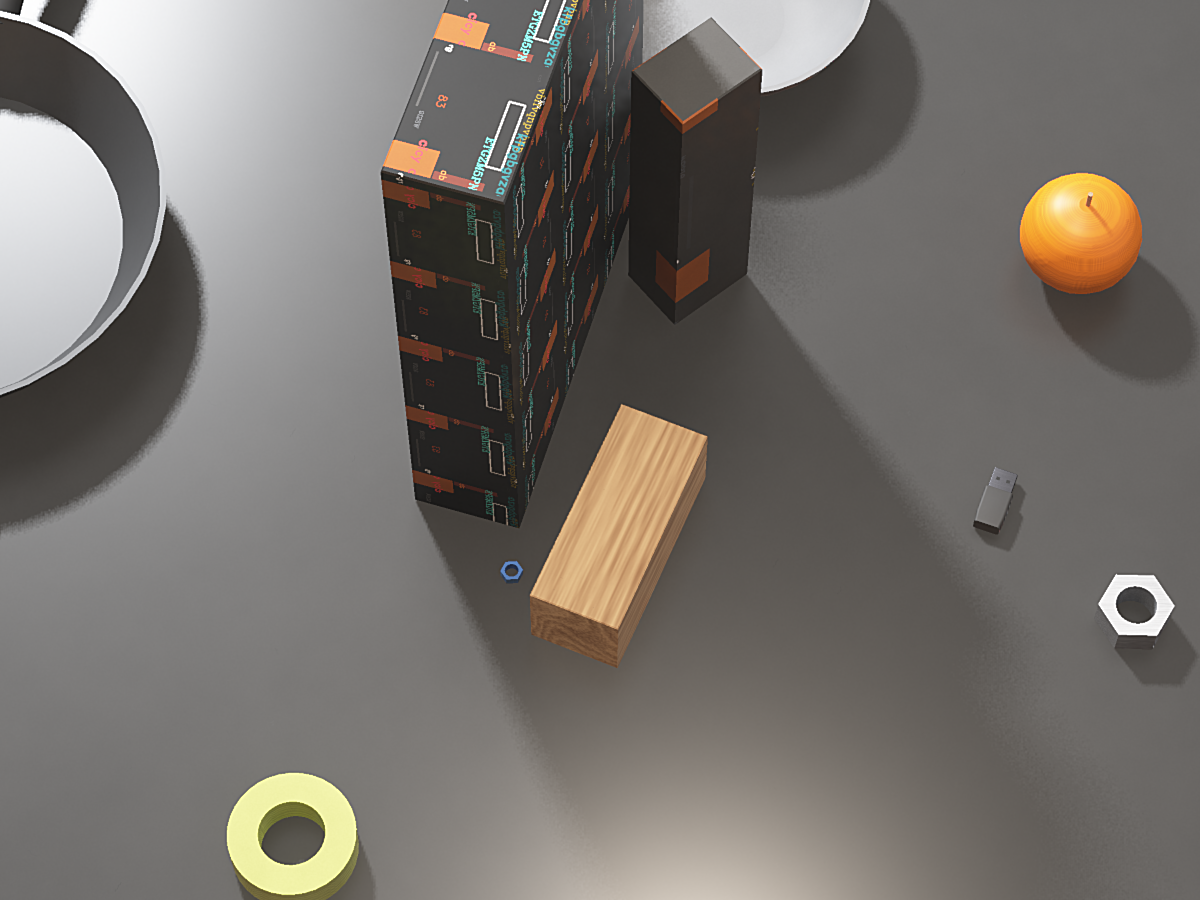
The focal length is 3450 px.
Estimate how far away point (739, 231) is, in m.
1.736
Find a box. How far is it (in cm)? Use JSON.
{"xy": [505, 233], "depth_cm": 146.2}
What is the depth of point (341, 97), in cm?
183.4
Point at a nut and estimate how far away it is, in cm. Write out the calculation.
Pixel: (1141, 594)
Endpoints: (1113, 646), (1154, 577)
Span in the image = √((1154 − 1113)² + (646 − 577)²) = 80 px
True span ≈ 4.0 cm
Depth = focal length × true span / span in the image = 3450 × 4.0 / 80 = 172.5 cm
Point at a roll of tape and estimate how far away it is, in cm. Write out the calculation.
Pixel: (276, 807)
Endpoints: (227, 836), (357, 836)
Span in the image = 357 − 227 = 130 px
True span ≈ 6.1 cm
Depth = focal length × true span / span in the image = 3450 × 6.1 / 130 = 161.9 cm
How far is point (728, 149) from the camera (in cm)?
165.5
